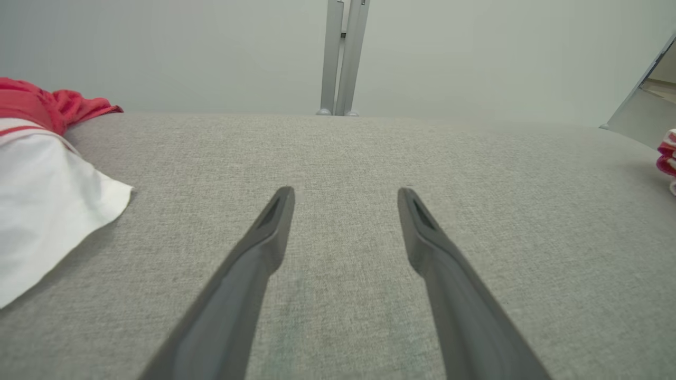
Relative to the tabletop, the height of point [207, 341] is 6.9 centimetres.
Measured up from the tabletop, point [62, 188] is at 2.5 centimetres.
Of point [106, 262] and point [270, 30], point [270, 30] is higher.
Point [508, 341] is 7.8 centimetres above the tabletop.
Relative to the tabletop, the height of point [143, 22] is 2.5 centimetres.
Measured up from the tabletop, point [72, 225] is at 1.6 centimetres.
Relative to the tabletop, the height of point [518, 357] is 7.9 centimetres.
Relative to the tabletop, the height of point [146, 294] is 0.0 centimetres.
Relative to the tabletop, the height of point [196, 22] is 3.1 centimetres.
